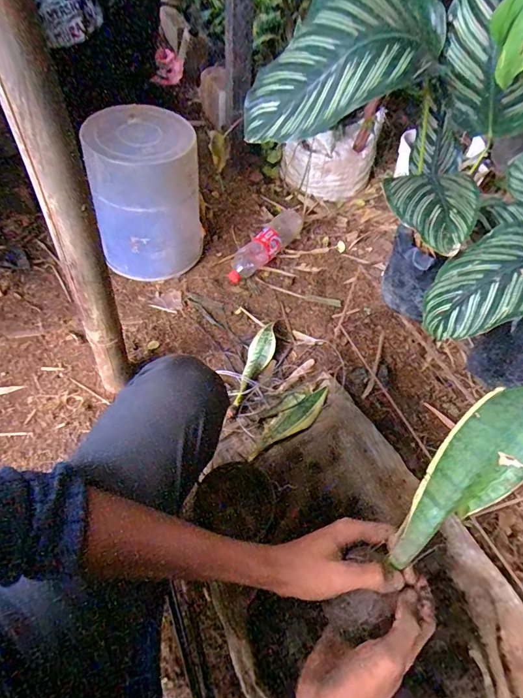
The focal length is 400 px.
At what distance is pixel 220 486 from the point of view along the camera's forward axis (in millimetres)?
722

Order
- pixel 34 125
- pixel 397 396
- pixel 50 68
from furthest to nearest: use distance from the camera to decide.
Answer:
pixel 50 68
pixel 397 396
pixel 34 125

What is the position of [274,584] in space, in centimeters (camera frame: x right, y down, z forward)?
(1.2, 21.2, 36.0)

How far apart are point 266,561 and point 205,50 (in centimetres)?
198.2

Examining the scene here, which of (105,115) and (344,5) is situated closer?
(344,5)

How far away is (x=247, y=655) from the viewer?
2.162 feet

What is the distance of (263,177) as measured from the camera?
1389 millimetres

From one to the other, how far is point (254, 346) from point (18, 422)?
1.852 feet

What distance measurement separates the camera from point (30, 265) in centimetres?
114.3

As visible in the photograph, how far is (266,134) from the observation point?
0.542 metres

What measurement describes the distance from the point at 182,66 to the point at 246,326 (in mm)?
1362

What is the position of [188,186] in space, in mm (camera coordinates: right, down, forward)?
(-183, -409, 1004)

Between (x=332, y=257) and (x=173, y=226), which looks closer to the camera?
(x=173, y=226)

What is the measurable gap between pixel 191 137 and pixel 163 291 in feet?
1.363

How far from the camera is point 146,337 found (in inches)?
40.69

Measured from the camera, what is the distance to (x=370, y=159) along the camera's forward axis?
134.0cm

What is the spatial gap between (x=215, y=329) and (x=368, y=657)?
0.843 meters

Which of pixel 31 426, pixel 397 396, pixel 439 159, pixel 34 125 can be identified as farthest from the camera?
pixel 397 396

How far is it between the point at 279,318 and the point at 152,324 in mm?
347

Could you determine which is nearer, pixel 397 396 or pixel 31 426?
pixel 31 426

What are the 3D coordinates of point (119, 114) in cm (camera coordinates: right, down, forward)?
(-33.3, -54.9, 93.6)

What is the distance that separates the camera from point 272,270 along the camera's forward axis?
4.009 feet

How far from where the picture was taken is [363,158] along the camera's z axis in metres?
1.328
